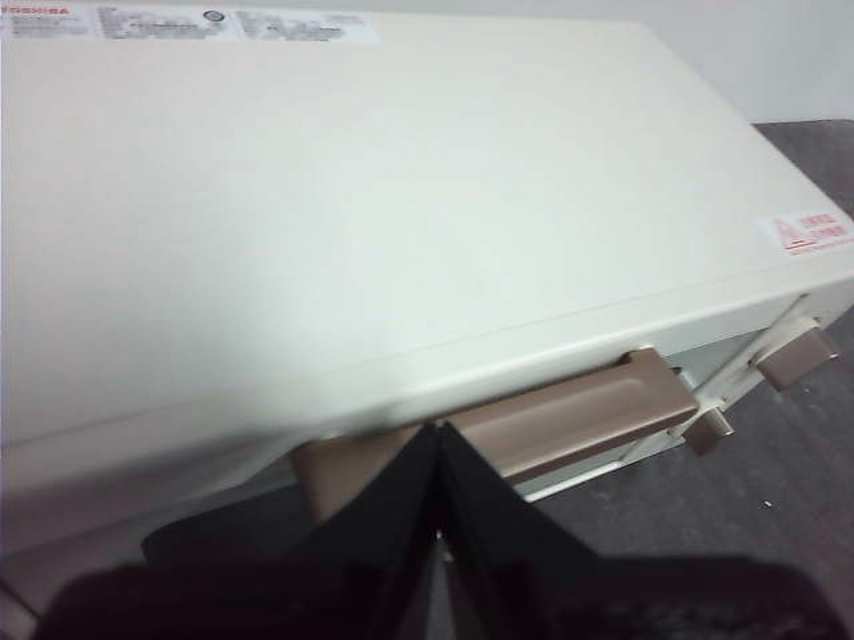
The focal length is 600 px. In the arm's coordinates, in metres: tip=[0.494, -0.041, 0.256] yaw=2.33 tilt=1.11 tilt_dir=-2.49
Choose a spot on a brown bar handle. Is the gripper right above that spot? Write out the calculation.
Brown bar handle: at (535, 432)
Spot straight below the gripper: (414, 527)
Error right in the picture ~ 0.038 m
Error up in the picture ~ 0.037 m
Picture right, in the arm's axes = (cos(yaw), sin(yaw)) = (cos(2.33), sin(2.33)) = (-0.688, 0.725)
Picture up, in the arm's axes = (-sin(yaw), cos(yaw)) = (-0.725, -0.688)
Move = error right * picture right + error up * picture up = 0.038 * (-0.688, 0.725) + 0.037 * (-0.725, -0.688) = (-0.053, 0.002) m
Target = tip + move = (0.494, -0.041) + (-0.053, 0.002) = (0.441, -0.039) m
Distance to move = sqrt((-0.053)**2 + 0.002**2) = 0.053 m
Lined up (within 0.02 m)? 0.053 >= 0.02, so no
